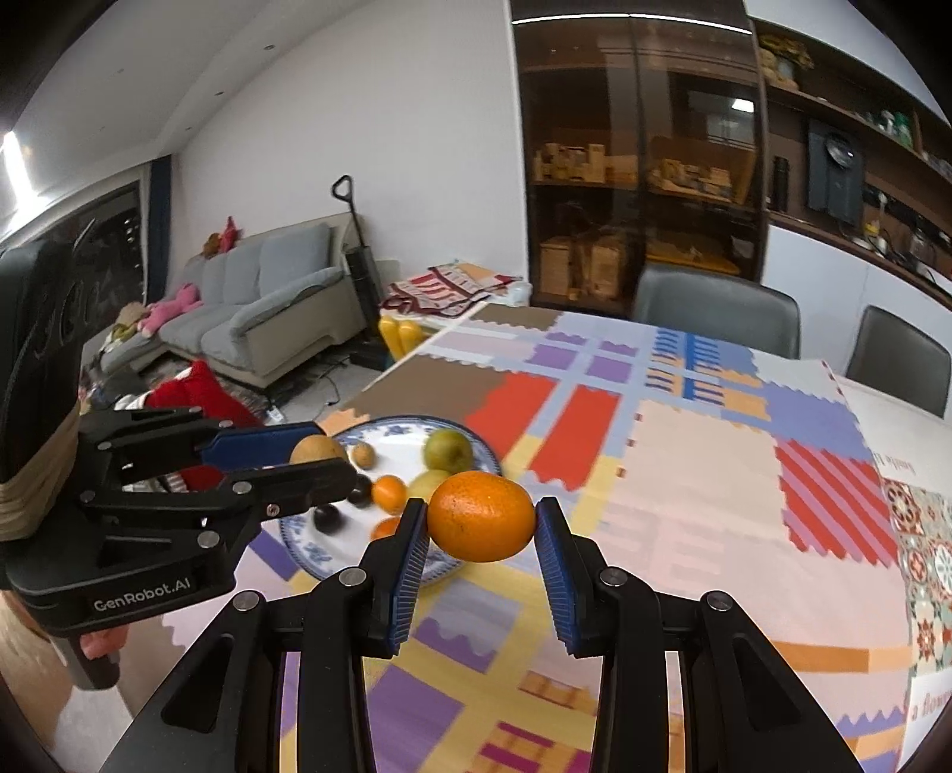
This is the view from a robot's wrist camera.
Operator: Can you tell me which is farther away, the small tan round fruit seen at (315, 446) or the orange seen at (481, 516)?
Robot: The small tan round fruit sits farther back.
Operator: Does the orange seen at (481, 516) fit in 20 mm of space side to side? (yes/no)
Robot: No
